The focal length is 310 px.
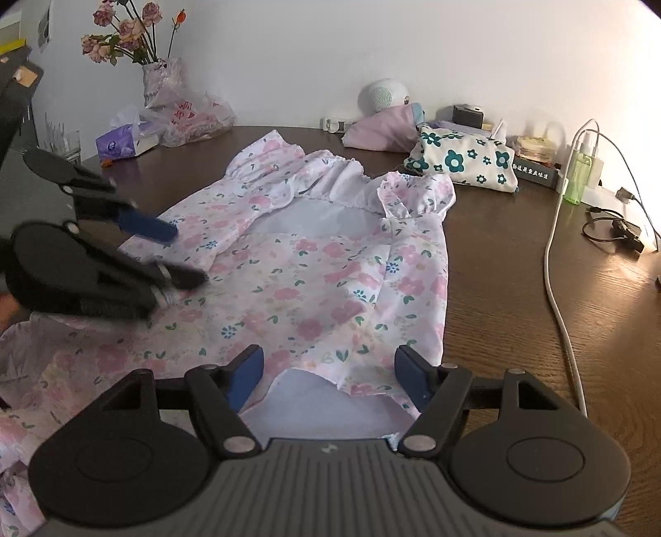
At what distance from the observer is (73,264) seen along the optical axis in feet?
0.324

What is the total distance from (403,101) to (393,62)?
10.5cm

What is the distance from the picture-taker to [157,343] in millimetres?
169

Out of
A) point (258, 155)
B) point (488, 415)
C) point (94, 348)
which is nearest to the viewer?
point (488, 415)

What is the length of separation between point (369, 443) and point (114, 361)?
176mm

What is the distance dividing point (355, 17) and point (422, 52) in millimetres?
164

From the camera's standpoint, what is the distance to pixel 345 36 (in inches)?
20.13

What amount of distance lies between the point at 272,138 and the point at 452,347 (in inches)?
12.98

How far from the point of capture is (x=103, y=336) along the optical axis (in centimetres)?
17.1

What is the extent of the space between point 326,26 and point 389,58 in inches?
6.43

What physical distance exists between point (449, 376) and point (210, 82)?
0.907 meters

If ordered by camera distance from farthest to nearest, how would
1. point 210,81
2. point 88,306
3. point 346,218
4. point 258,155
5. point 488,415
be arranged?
point 210,81 → point 258,155 → point 346,218 → point 488,415 → point 88,306

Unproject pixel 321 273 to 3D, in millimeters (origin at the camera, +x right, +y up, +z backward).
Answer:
(-7, 4, -215)

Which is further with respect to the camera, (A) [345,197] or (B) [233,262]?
(A) [345,197]

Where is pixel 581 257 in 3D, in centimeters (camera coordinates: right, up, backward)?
(28.5, 2.5, -26.6)

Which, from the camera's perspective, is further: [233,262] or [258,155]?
[258,155]

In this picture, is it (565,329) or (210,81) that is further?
(210,81)

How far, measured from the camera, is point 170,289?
156 mm

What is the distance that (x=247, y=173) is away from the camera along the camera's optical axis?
1.107ft

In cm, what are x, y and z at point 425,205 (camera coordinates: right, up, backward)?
(9.2, 7.2, -28.5)

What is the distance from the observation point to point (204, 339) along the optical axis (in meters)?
0.172

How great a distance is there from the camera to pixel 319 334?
6.71 inches

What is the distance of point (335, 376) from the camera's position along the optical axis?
14.9 centimetres
